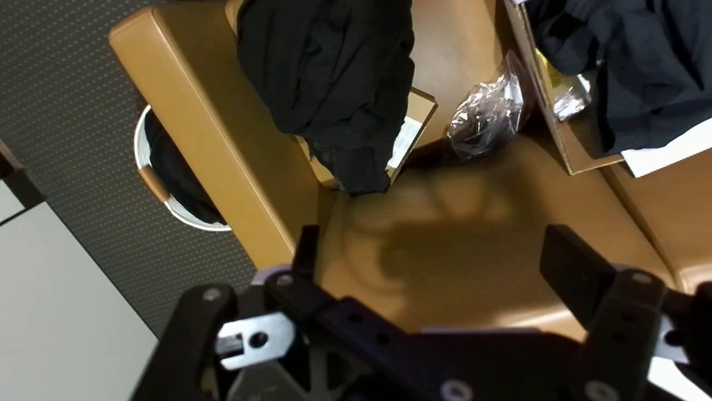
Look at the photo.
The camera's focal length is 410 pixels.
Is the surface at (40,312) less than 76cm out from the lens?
No
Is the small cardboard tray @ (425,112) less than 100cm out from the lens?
Yes
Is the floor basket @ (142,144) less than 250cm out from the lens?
Yes
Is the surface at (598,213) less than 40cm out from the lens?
No
